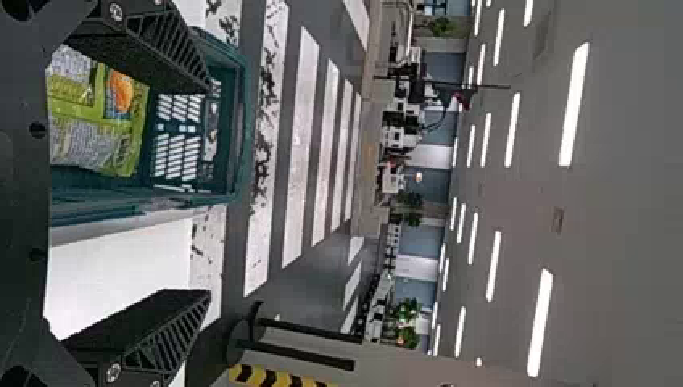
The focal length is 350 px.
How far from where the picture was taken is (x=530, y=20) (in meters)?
5.661

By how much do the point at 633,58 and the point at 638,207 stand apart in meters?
1.203

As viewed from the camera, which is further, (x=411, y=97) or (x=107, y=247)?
(x=411, y=97)

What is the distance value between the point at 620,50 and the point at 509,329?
12.096ft

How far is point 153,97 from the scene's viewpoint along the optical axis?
52.4cm

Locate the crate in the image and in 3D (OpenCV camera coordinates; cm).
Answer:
(242, 121), at (-14.2, -10.0, 49.9)

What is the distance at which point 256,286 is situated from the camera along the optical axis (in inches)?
110.13

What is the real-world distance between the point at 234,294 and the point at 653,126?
313.1 cm

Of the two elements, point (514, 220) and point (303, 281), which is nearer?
point (303, 281)

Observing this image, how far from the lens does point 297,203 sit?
352.1 cm

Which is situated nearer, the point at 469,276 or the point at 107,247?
the point at 107,247

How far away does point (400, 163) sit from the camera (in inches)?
384.81

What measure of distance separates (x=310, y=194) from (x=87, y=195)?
3566 mm

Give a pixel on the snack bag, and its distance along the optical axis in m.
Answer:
(92, 121), 0.376 m

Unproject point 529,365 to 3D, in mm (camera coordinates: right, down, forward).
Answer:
(2118, 1960, 3912)

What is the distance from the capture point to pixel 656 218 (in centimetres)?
225.5

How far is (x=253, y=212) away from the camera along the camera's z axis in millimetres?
2602

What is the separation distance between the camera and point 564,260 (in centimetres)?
344.8

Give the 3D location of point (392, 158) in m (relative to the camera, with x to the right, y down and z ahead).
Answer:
(1.433, -0.938, 9.929)
